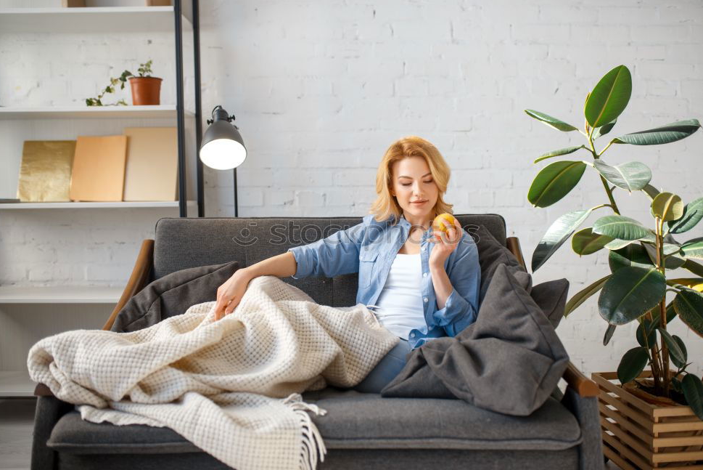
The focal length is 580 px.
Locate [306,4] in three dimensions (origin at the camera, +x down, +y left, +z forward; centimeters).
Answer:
(-112, 22, 285)

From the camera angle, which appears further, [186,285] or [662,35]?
[662,35]

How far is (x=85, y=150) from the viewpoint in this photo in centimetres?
287

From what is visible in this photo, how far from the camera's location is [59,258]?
2.96m

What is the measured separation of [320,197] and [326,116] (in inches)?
15.8

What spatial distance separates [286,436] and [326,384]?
0.36 m

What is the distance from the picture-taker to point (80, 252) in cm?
296

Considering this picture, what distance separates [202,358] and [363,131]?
169cm

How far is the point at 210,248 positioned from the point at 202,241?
39 mm

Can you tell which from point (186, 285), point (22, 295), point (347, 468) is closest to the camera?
point (347, 468)

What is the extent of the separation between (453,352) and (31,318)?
2405 mm

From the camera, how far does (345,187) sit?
2.91m

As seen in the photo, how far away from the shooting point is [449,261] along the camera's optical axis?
1.92 m

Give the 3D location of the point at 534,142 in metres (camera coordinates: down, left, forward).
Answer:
(-0.46, -0.90, 2.88)

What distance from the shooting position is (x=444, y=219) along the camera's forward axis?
1.80m

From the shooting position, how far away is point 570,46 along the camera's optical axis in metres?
2.85

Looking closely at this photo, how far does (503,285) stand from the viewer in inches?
62.5

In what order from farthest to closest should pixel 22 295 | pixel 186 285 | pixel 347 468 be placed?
pixel 22 295
pixel 186 285
pixel 347 468

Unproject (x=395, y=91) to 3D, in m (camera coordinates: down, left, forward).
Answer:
(-0.70, -0.21, 2.87)

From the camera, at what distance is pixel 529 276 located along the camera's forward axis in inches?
66.0

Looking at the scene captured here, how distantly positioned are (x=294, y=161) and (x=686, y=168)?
1.95 meters

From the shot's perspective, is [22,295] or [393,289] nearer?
[393,289]

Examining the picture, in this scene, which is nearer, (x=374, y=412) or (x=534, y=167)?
(x=374, y=412)
